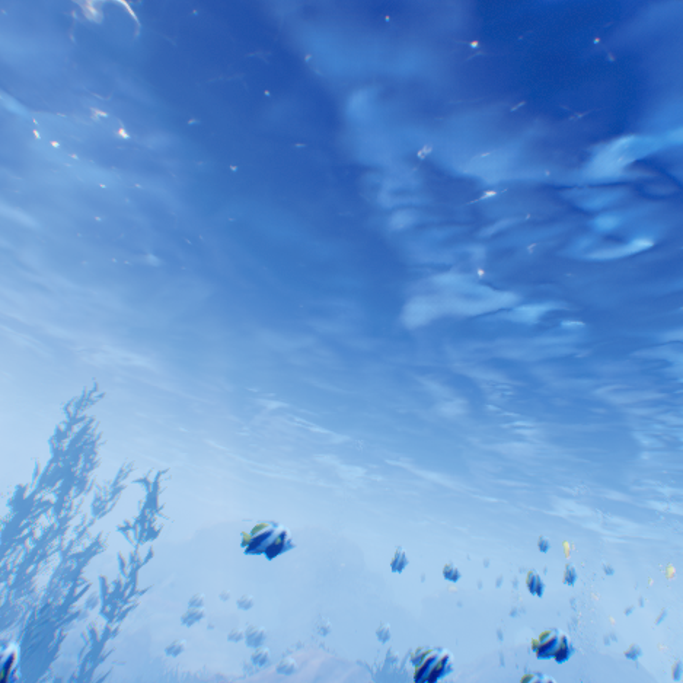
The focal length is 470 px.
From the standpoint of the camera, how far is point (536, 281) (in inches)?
408

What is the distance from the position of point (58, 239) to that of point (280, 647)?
1045 inches

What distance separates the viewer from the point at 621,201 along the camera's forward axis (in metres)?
7.96

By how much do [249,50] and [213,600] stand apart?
39504 millimetres

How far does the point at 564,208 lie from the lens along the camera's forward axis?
8.47 metres

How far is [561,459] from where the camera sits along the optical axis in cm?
1938

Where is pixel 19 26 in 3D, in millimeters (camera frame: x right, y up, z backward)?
(-5455, 5376, -8840)

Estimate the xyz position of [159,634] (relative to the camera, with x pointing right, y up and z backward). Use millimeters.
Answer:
(-10280, -16814, -27380)

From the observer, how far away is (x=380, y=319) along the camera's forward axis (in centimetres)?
1367

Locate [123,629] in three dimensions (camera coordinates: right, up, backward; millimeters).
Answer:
(-11924, -15995, -26660)

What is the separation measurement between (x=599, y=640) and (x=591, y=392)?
114 ft

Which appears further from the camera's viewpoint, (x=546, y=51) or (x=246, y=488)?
(x=246, y=488)

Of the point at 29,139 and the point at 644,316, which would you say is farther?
the point at 29,139

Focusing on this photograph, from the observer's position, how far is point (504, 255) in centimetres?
996

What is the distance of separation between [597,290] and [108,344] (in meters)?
19.9

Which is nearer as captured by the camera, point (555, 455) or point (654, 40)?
point (654, 40)

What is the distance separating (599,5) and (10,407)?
157 ft

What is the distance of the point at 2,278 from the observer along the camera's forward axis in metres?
18.6

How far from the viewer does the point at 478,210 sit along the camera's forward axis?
9124mm

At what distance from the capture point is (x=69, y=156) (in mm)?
11446

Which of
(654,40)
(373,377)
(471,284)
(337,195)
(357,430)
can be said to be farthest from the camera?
(357,430)

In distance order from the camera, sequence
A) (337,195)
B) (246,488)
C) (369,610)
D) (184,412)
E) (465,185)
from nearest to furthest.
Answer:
1. (465,185)
2. (337,195)
3. (184,412)
4. (369,610)
5. (246,488)

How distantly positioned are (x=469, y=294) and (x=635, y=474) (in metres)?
13.6
